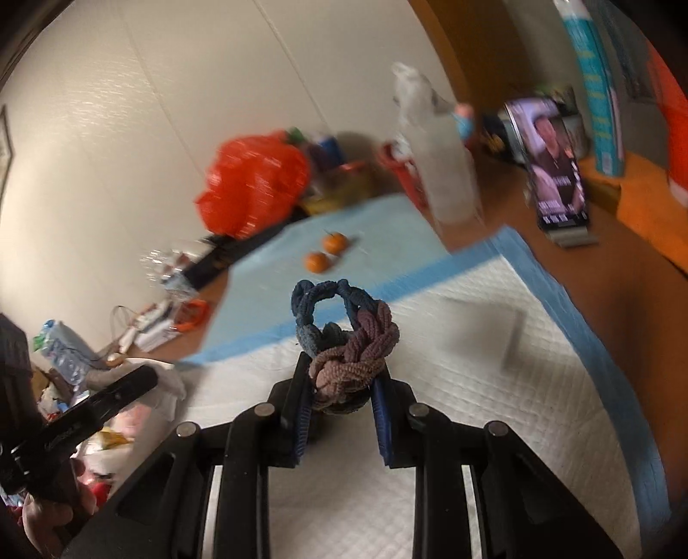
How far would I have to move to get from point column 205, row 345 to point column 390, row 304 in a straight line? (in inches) roughly 12.0 inches
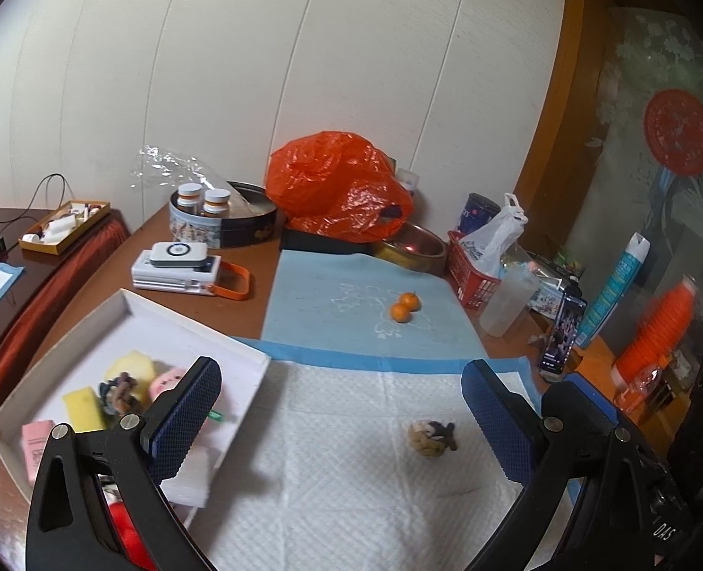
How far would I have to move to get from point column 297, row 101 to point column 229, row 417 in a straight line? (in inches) roughly 28.1 inches
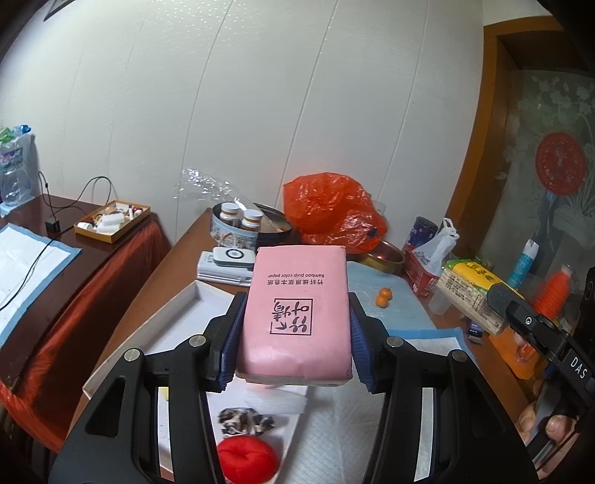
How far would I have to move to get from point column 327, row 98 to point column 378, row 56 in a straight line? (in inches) roughly 11.8 inches
